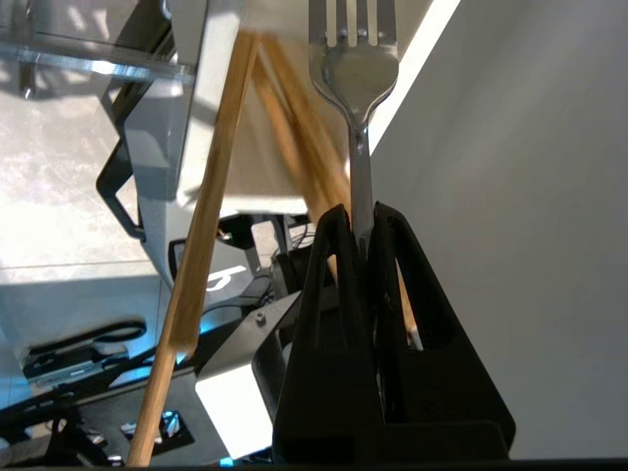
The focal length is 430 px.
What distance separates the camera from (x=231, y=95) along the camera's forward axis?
15.2 centimetres

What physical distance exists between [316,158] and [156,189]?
0.518m

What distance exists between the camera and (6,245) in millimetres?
983

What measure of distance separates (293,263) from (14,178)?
0.676m

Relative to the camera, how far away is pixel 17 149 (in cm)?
81.0

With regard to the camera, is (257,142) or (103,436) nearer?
(257,142)

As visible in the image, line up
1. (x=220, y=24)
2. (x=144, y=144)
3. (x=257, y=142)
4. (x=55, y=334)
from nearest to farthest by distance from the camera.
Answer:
1. (x=220, y=24)
2. (x=257, y=142)
3. (x=144, y=144)
4. (x=55, y=334)

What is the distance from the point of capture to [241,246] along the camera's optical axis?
0.836 m

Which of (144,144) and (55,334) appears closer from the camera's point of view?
(144,144)

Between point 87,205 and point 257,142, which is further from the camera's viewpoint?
point 87,205

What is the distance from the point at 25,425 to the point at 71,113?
23.16 inches

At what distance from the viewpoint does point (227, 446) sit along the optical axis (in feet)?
1.448

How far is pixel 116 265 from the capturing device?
1.148 meters

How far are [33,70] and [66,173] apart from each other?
0.223 meters

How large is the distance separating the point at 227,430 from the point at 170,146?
380mm

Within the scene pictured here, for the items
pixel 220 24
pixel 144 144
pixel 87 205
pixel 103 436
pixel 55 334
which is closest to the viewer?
pixel 220 24

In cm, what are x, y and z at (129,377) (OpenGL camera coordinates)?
(-17.3, -13.3, -39.8)

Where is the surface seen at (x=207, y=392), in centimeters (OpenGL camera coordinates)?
(-9.9, -14.6, -39.4)

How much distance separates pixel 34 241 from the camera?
1001 mm

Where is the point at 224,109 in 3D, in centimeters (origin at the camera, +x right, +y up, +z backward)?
(-3.2, 4.5, -15.3)

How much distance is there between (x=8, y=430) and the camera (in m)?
0.384

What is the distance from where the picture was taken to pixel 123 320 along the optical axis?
1.372 m

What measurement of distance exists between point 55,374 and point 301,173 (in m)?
1.538
